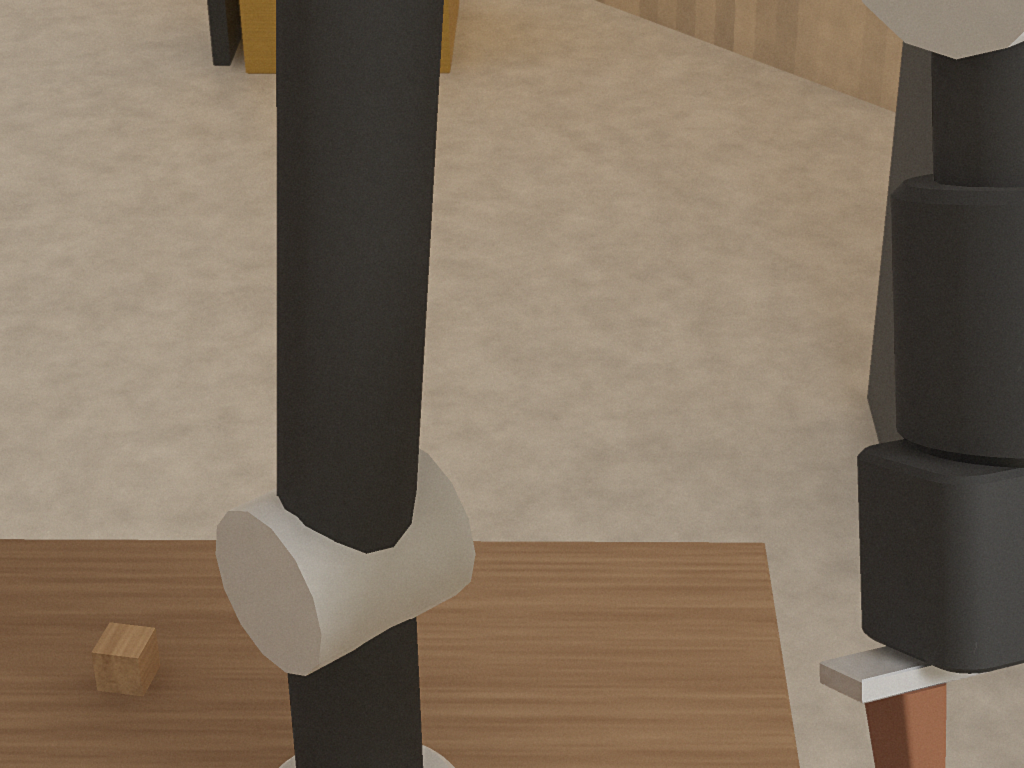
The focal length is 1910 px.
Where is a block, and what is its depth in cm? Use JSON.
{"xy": [126, 659], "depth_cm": 88.9}
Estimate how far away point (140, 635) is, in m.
0.902
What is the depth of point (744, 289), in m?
2.940
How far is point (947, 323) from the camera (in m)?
0.451
